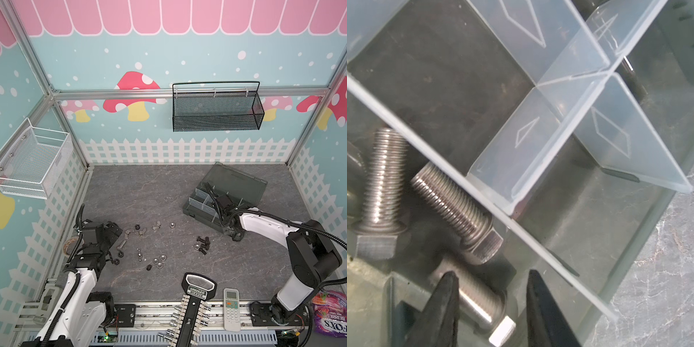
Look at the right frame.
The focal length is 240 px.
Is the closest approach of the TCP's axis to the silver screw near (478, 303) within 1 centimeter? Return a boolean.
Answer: False
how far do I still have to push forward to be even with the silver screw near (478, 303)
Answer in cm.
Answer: 1.5 centimeters.
